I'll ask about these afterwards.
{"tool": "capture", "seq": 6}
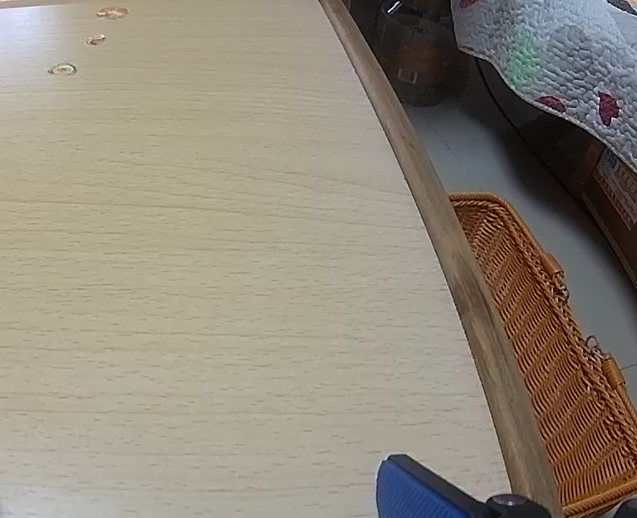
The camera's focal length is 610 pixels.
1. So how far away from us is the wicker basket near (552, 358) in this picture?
0.651 m
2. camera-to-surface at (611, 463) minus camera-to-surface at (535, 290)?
-0.132 m
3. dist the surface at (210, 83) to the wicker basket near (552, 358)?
0.517 m
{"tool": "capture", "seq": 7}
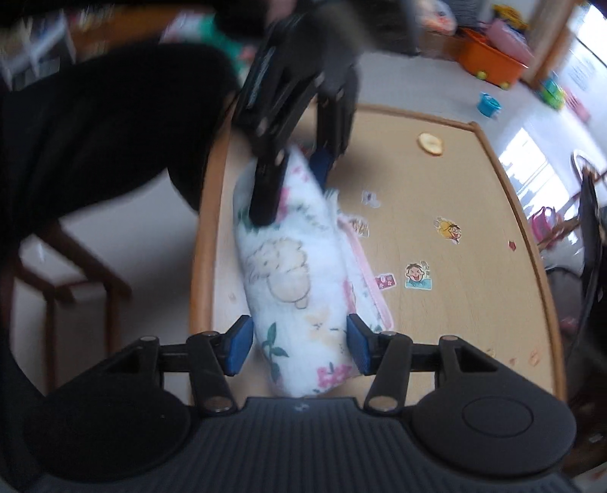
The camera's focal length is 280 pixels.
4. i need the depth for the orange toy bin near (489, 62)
1.315 m
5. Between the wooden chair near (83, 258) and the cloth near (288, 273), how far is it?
0.498 m
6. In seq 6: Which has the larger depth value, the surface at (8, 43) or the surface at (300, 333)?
the surface at (8, 43)
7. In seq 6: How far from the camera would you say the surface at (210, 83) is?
0.288 m
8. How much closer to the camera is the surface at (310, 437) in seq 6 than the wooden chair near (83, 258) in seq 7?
0.272 m
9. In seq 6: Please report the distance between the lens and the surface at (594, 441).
0.577 m
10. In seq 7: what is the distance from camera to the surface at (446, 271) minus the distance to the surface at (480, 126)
-0.920 m
